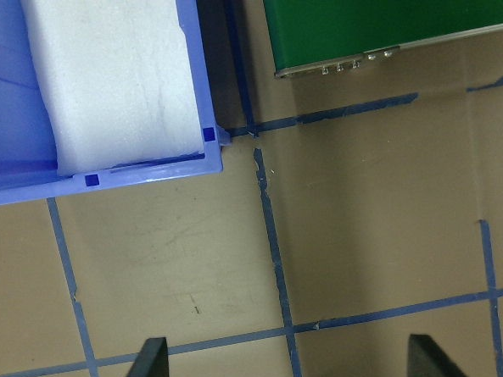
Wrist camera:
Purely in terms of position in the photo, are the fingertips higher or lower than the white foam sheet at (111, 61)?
lower

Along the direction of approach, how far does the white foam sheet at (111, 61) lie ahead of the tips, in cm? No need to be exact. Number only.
25

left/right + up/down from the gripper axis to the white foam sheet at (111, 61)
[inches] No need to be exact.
6 to the left, 7 up

